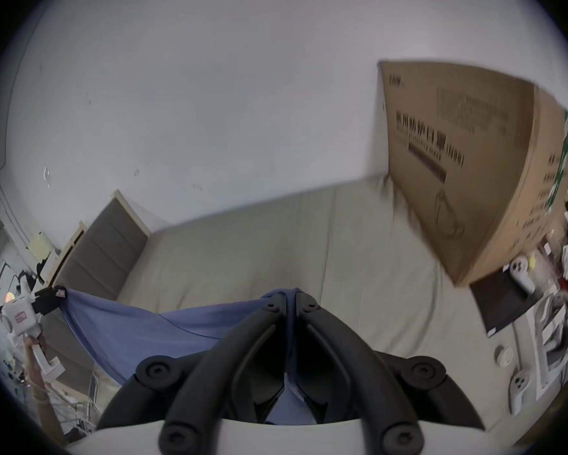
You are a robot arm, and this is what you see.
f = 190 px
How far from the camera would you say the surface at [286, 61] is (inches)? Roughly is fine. About 19 inches.
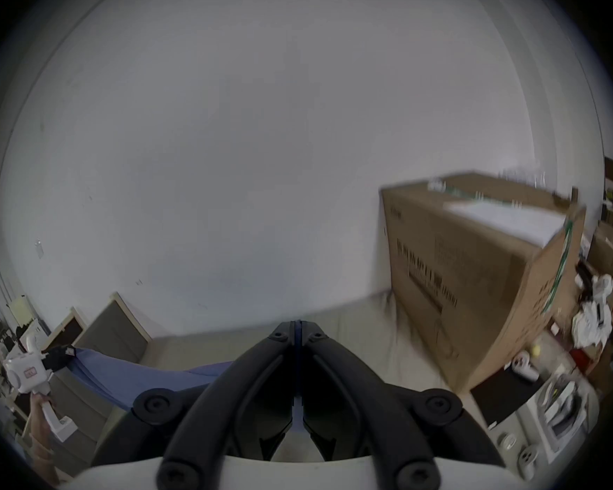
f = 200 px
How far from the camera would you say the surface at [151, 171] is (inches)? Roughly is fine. About 24 inches.
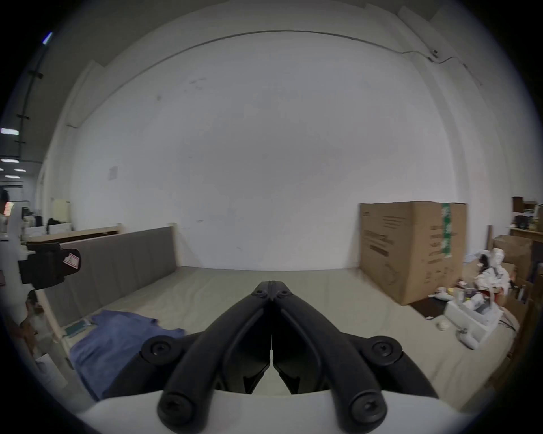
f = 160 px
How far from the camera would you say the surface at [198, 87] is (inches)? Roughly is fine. About 45 inches.
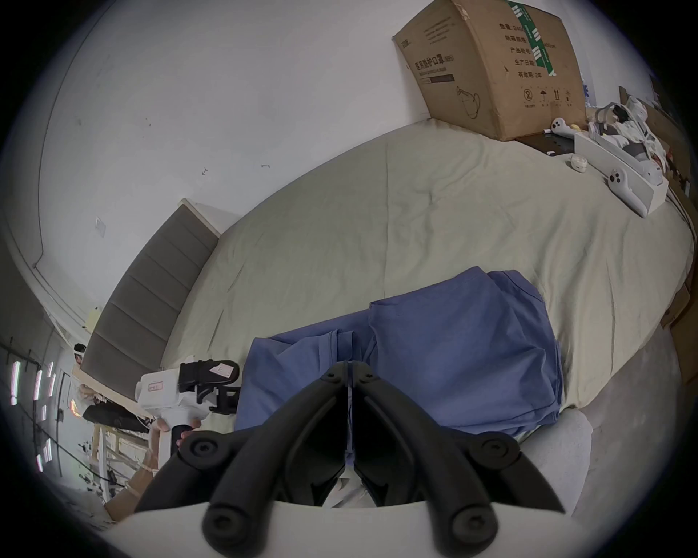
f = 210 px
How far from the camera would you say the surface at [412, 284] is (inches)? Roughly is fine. About 11 inches.
